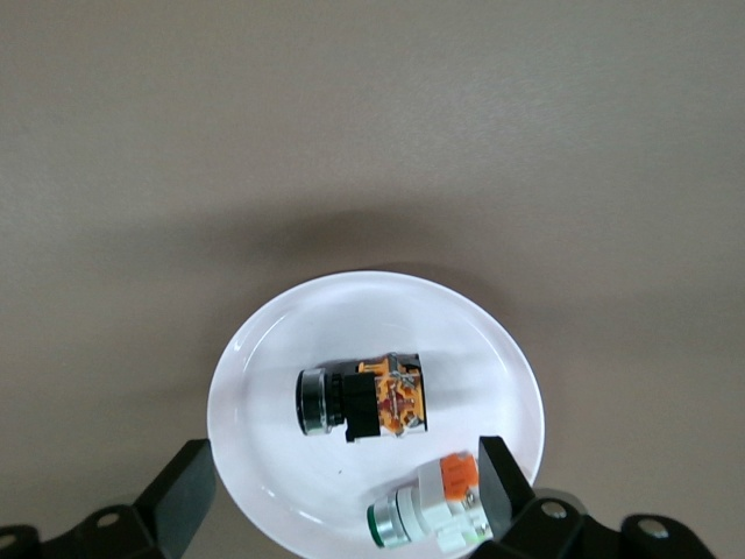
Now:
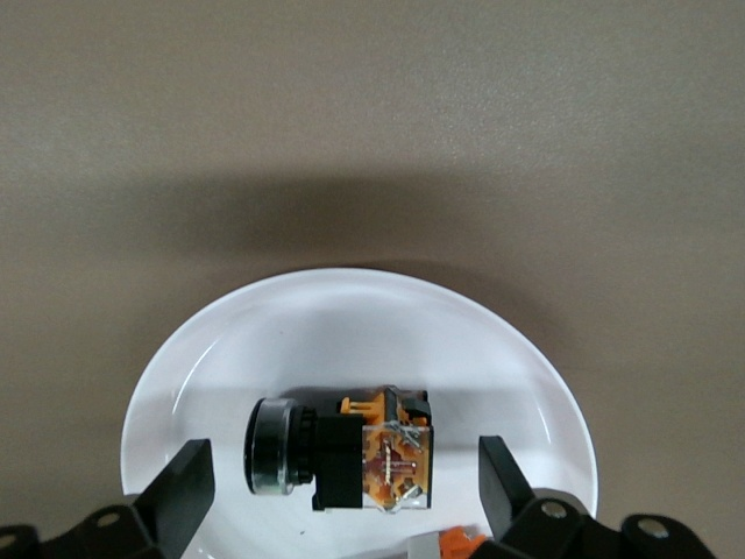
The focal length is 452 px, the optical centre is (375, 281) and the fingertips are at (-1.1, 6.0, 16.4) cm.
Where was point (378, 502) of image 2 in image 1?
[391, 430]
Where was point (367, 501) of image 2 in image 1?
[383, 430]
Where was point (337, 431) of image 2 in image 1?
[357, 384]
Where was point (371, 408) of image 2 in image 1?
[380, 367]
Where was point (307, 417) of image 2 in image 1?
[336, 378]
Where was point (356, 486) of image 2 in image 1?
[375, 420]
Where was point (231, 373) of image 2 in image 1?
[278, 355]
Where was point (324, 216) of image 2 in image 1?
[332, 237]
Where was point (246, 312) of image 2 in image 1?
[284, 312]
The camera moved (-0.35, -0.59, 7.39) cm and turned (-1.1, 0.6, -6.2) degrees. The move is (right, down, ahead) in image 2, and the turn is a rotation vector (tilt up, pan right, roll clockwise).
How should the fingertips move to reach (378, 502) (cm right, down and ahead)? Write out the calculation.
Same point in image 1: (391, 430)
Lens distortion: small
With the camera's turn undone = (391, 430) rotated by (1.1, -0.6, 6.2) degrees = (371, 421)
Parallax in y = 421 - 502 = -81 px
Pixels from centre = 421 - 281 = 140 px
Depth = (focal length * move down - pixels from centre * move ahead) / parallax = (452 * (-0.59) - 140 * 7.39) / (-81) = (-266.68 - 1034.6) / (-81) = -1301.28 / (-81) = 16.1 cm
Right of the camera = (x - centre x) * depth / focal length = (378 - 375) * 16.1 / 452 = 0.1 cm
Down from the camera = (y - centre y) * depth / focal length = (502 - 281) * 16.1 / 452 = 7.9 cm
Offset = (right, down, depth) - fingertips = (0.1, 7.9, 16.1) - (-1.1, 6.0, 16.4) = (1.2, 1.9, -0.3) cm
Would the fingertips close on that exact spot? no
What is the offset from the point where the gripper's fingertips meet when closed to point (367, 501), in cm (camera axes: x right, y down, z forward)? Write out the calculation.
Same point in image 1: (383, 430)
Lens distortion: small
With the camera's turn undone = (383, 430) rotated by (1.1, -0.6, 6.2) degrees = (363, 420)
Parallax in y = 420 - 501 = -81 px
Pixels from centre = 420 - 281 = 139 px
Depth = (focal length * move down - pixels from centre * move ahead) / parallax = (452 * (-0.59) - 139 * 7.39) / (-81) = (-266.68 - 1027.21) / (-81) = -1293.89 / (-81) = 16.0 cm
Right of the camera = (x - centre x) * depth / focal length = (367 - 375) * 16.0 / 452 = -0.3 cm
Down from the camera = (y - centre y) * depth / focal length = (501 - 281) * 16.0 / 452 = 7.8 cm
Offset = (right, down, depth) - fingertips = (-0.3, 7.8, 16.0) - (-1.1, 6.0, 16.4) = (0.8, 1.8, -0.4) cm
Would the fingertips close on that exact spot? no
